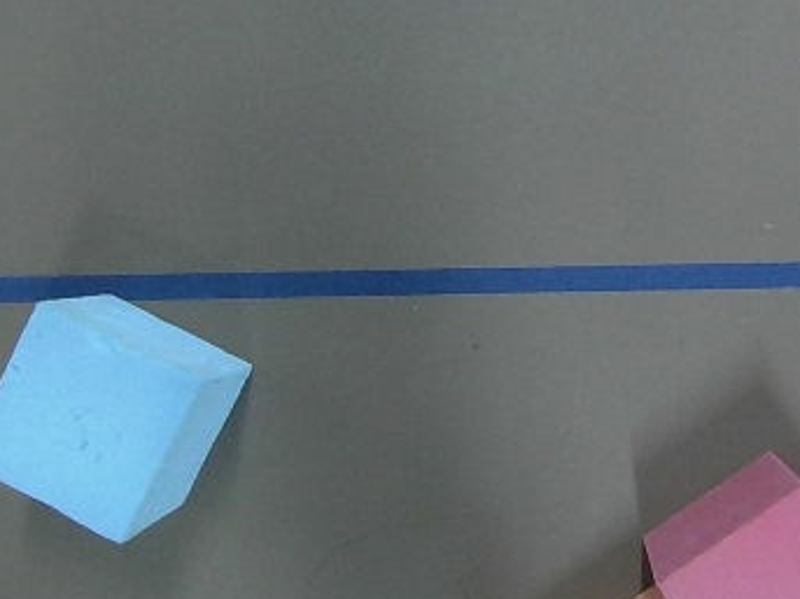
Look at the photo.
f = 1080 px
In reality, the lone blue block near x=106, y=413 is 8 centimeters wide.
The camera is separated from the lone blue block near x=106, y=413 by 36 centimeters.
